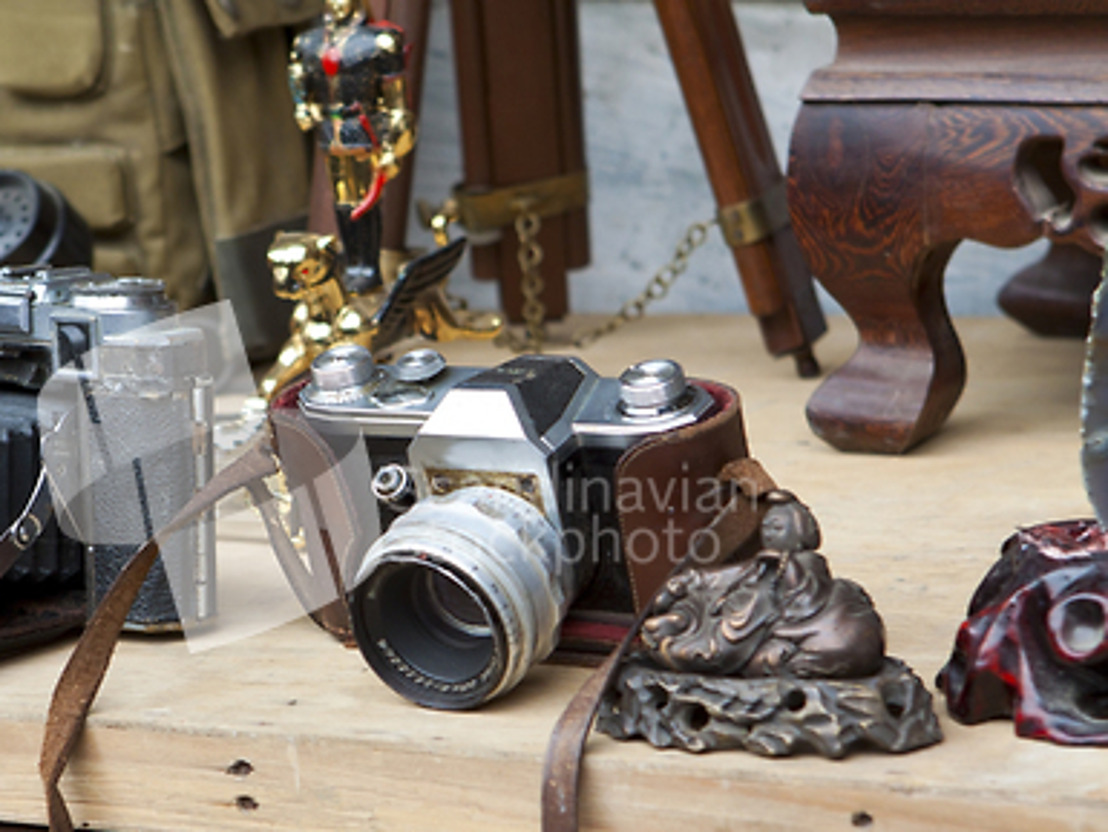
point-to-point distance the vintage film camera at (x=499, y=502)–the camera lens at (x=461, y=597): 3.5 cm
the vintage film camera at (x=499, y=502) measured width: 12.6 cm
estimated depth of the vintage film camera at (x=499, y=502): 76.8 cm
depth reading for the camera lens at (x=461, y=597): 78.4 cm
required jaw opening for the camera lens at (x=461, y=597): 5.9 cm
